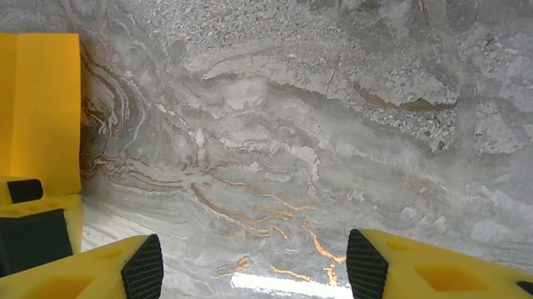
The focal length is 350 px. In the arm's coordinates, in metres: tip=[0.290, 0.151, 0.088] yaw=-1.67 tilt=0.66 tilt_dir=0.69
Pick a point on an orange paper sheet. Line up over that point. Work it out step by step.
Orange paper sheet: at (22, 77)
Spot straight below the gripper: (331, 194)
Offset right in the image ≈ -0.221 m
Offset up in the image ≈ 0.068 m
Image right, in the arm's axes = (cos(yaw), sin(yaw)) = (cos(-1.67), sin(-1.67)) = (-0.099, -0.995)
Image up, in the arm's axes = (-sin(yaw), cos(yaw)) = (0.995, -0.099)
Move = offset right * image right + offset up * image up = -0.221 * (-0.099, -0.995) + 0.068 * (0.995, -0.099) = (0.090, 0.213) m
New position = tip + move = (0.290, 0.151) + (0.090, 0.213) = (0.380, 0.364) m
Distance to move = sqrt(0.090^2 + 0.213^2) = 0.231 m
Lined up before the move (within 0.02 m)? 0.231 >= 0.02, so no
